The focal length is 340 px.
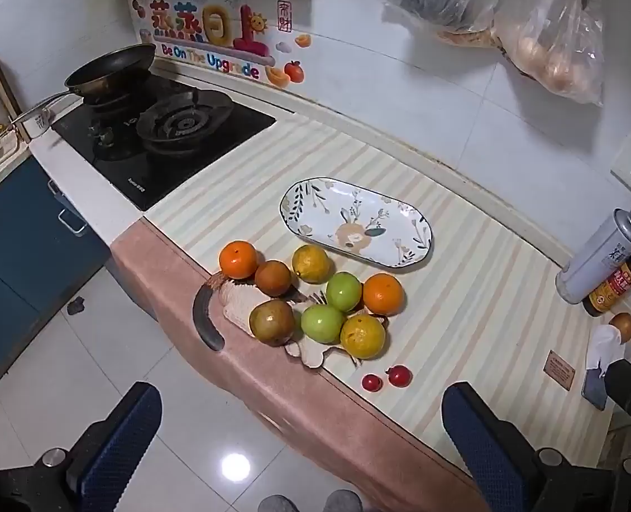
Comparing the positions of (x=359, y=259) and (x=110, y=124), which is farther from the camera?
(x=110, y=124)

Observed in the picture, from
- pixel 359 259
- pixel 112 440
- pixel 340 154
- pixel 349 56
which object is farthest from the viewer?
pixel 340 154

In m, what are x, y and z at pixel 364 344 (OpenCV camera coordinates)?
(0.067, 0.120, 0.452)

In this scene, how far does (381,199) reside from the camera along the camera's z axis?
0.645 m

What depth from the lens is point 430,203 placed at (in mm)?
681

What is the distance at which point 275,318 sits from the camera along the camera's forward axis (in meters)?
0.460

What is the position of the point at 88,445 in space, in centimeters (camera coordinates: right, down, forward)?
(-6.1, 5.0, 6.6)

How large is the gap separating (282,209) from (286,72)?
427 millimetres

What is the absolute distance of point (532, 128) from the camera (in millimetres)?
497

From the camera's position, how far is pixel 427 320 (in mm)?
529

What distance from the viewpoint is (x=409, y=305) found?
1.781ft

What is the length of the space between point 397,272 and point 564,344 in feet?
1.194

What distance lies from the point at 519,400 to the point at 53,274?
1664 mm

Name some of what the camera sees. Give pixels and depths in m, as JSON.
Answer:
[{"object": "striped mat", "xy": [465, 285], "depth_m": 0.572}]

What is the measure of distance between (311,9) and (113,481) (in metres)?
0.806

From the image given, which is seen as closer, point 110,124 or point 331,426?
point 331,426

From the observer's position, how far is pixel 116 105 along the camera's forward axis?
84.8 centimetres

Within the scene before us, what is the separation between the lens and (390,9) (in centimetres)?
51.0
